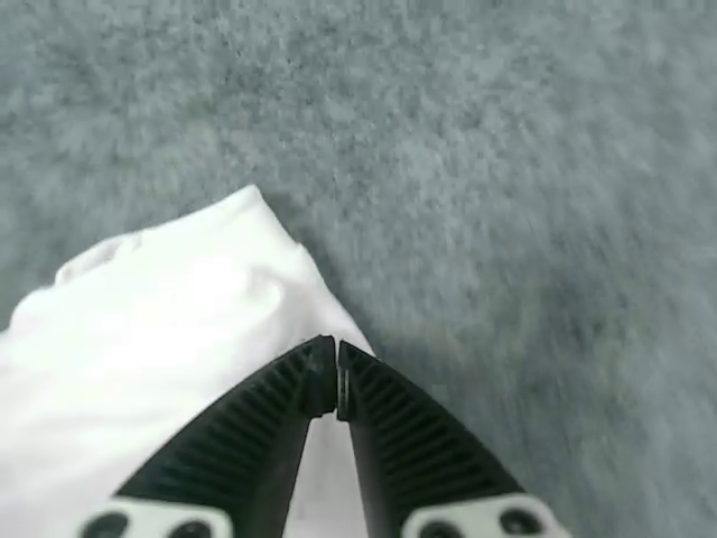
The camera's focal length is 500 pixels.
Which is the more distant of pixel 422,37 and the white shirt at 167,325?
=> Pixel 422,37.
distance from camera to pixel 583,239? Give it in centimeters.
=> 15.6 cm.
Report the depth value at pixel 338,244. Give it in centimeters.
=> 14.2 cm.
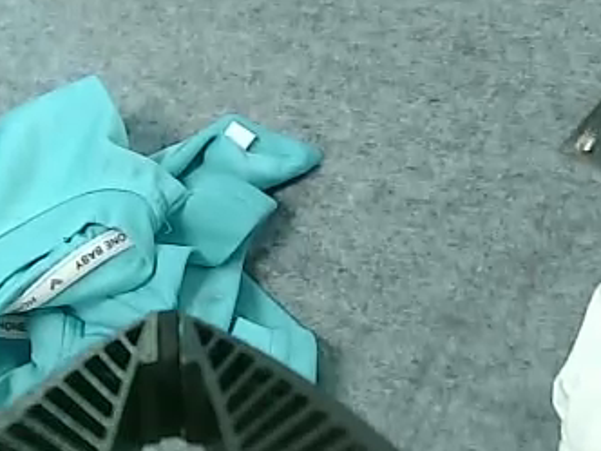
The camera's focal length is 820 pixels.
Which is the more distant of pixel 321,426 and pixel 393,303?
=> Pixel 393,303.
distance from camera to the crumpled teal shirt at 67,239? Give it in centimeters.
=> 32.0 cm.
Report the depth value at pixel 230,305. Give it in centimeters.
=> 32.8 cm.
